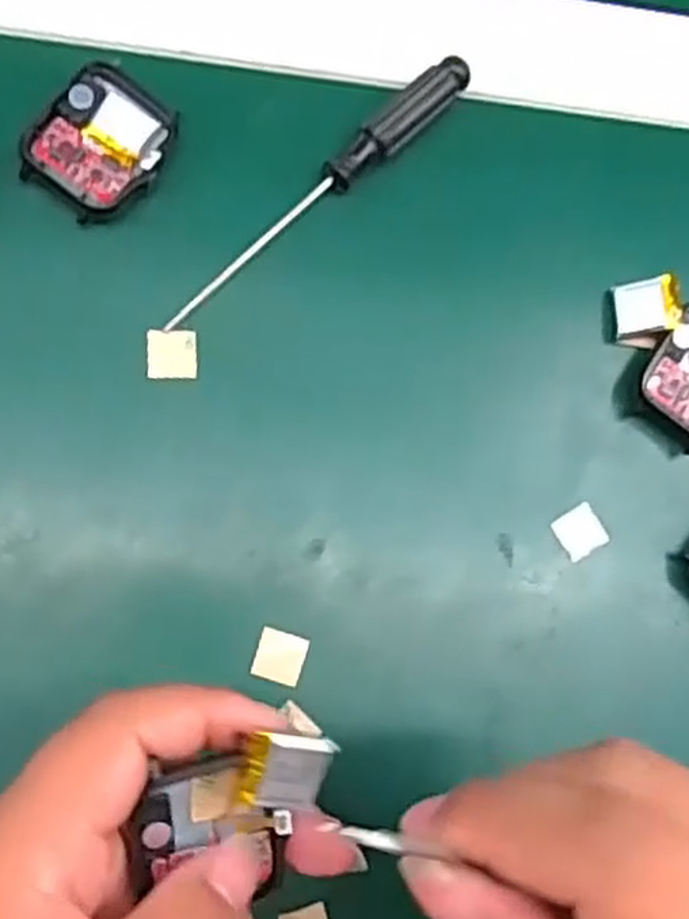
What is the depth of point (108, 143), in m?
0.295
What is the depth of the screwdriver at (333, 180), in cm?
30.8
